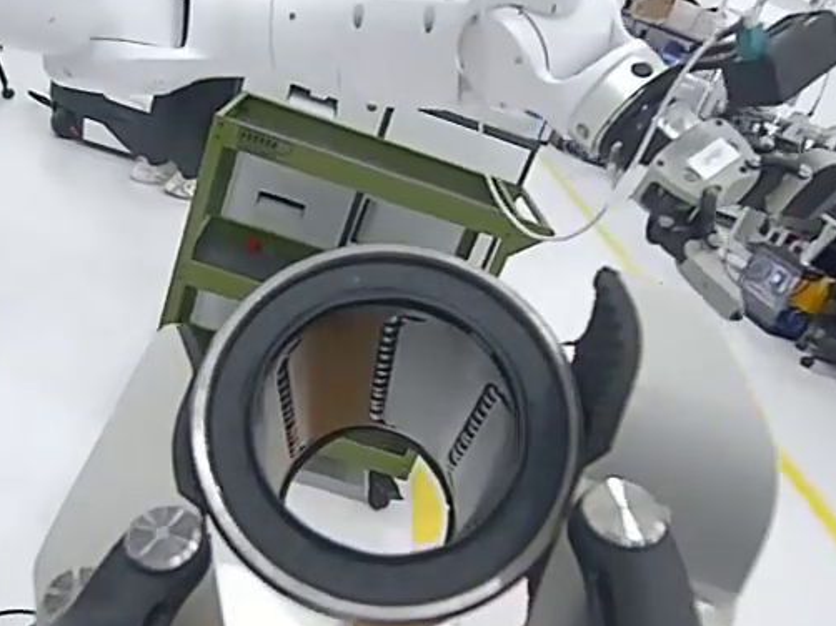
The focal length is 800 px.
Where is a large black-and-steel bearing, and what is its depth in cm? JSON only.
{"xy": [417, 345], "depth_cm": 11.4}
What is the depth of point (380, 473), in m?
1.851
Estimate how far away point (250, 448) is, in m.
0.100
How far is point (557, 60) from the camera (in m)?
0.541
